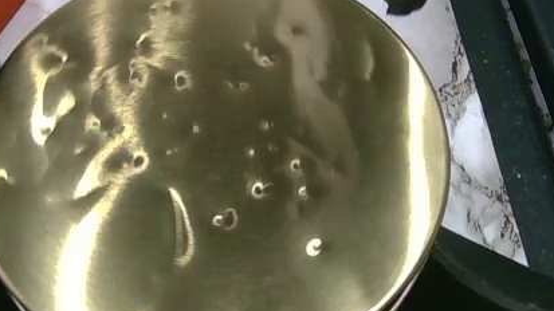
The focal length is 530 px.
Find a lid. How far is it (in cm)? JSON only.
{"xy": [209, 153], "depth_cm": 8.7}
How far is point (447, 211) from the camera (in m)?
0.153
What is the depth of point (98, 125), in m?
0.089
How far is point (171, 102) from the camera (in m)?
0.092
